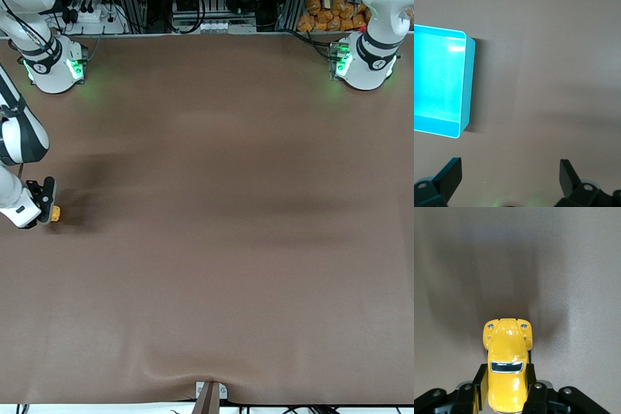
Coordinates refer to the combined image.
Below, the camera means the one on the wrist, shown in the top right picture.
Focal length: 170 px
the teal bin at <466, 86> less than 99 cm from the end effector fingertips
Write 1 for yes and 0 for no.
1
